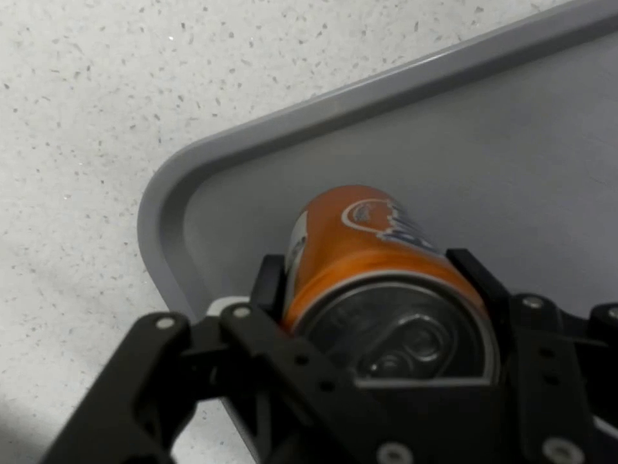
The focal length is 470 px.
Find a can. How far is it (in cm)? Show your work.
Pixel: (383, 305)
Opposite edges: (286, 279), (471, 285)
Apparent span = √((471 − 286)² + (285 − 279)²) = 185 px
Real span ≈ 5.4 cm
Distance from the camera = focal length × real span ÷ apparent span = 470 × 5.4 ÷ 185 = 13.7 cm
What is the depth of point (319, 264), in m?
0.138
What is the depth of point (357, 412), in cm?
7.8
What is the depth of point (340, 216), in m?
0.168
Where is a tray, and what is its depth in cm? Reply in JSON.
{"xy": [518, 134], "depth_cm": 21.6}
